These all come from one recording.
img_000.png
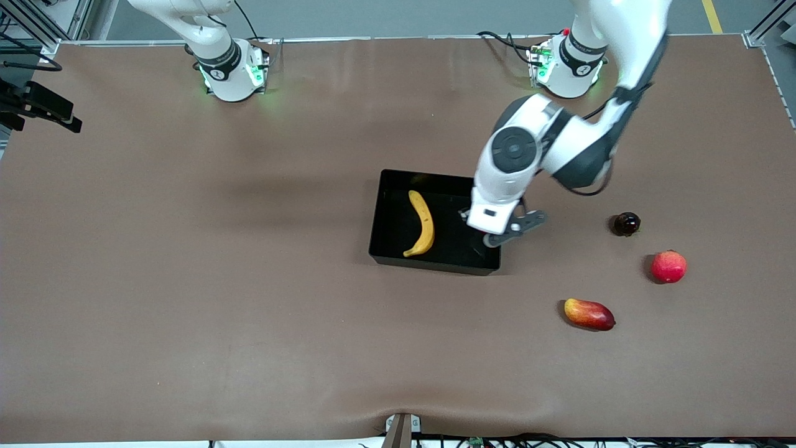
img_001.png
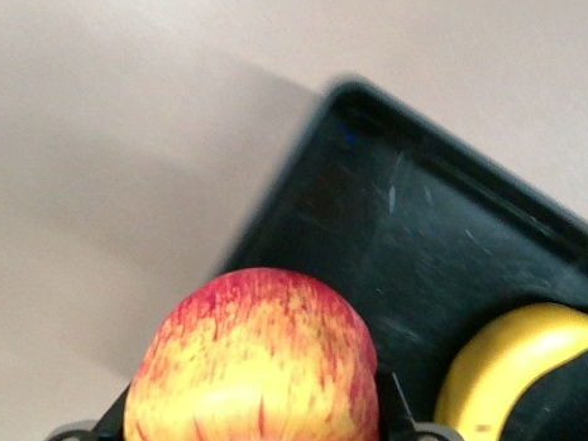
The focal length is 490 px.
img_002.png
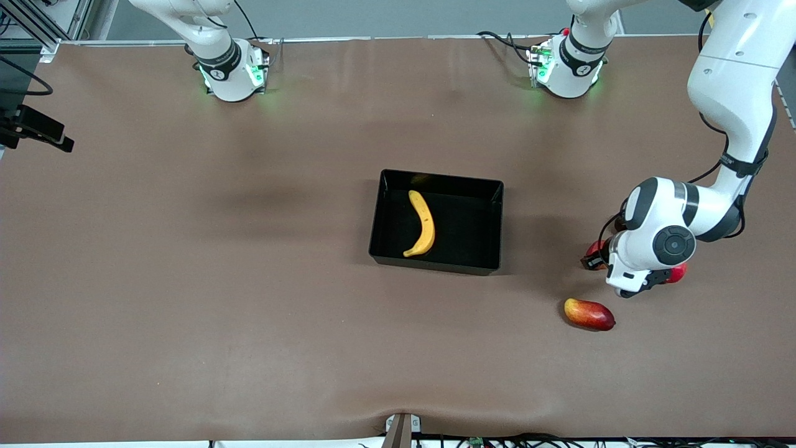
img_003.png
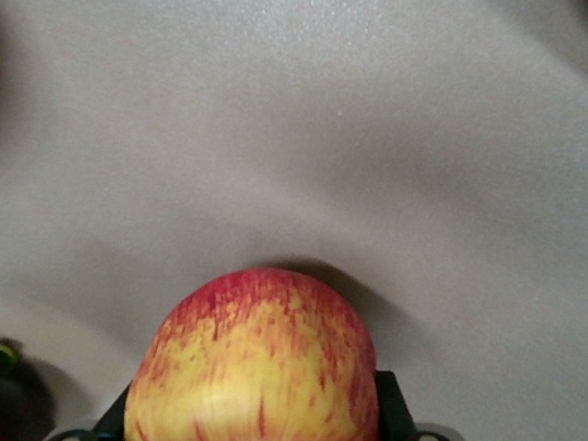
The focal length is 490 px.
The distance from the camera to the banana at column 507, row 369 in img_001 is 29.4 centimetres.
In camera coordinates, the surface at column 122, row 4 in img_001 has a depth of 31.6 centimetres.
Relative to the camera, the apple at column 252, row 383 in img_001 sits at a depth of 10.5 centimetres.
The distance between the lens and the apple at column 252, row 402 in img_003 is 10.3 centimetres.
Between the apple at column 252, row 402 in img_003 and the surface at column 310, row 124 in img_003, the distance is 8.1 centimetres.
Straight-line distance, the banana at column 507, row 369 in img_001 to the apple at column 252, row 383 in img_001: 24.0 centimetres.
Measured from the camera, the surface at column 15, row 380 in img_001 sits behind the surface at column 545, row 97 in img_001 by 8.8 centimetres.
